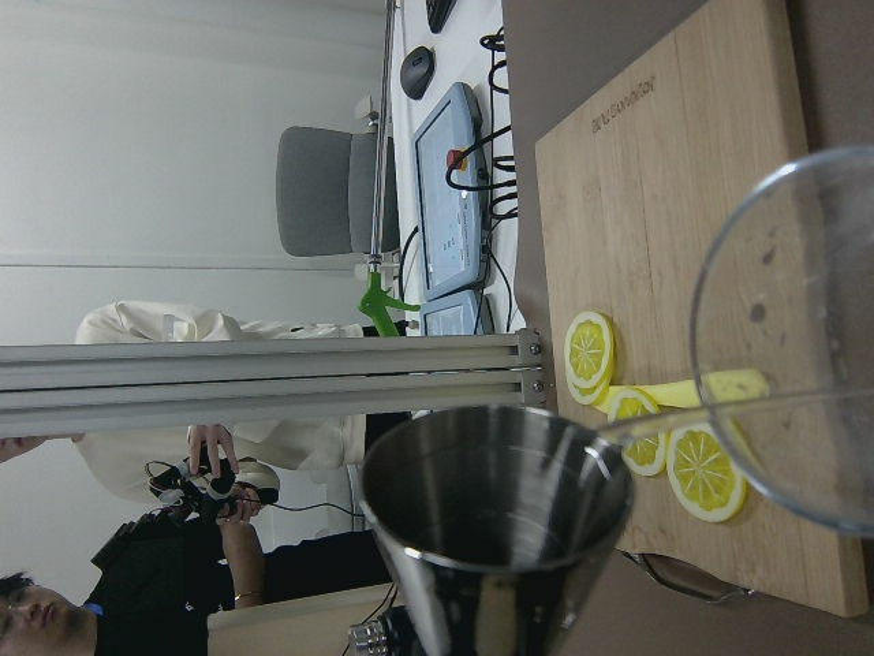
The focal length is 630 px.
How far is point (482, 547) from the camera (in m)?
0.197
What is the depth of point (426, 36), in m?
1.124
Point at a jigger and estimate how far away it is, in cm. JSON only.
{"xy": [496, 506], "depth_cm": 19.6}
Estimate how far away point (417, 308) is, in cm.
120.2
